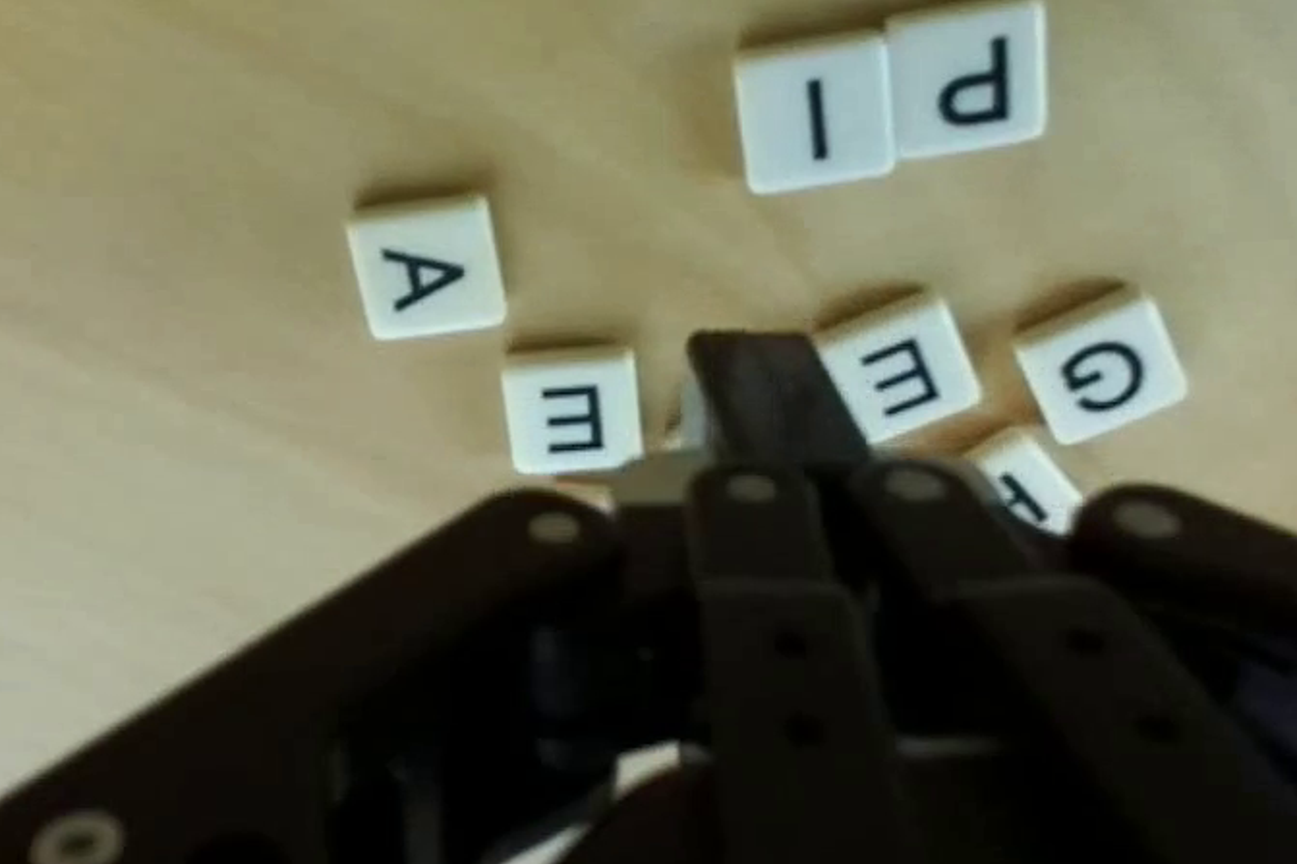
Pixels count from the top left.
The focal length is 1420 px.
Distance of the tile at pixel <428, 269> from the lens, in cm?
18.9 centimeters
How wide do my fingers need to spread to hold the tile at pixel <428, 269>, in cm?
1.9 centimeters
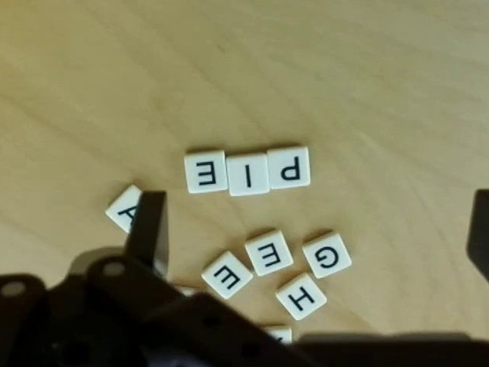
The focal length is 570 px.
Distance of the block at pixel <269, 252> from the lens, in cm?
26.9 centimeters
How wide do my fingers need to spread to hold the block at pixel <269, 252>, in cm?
1.9 centimeters
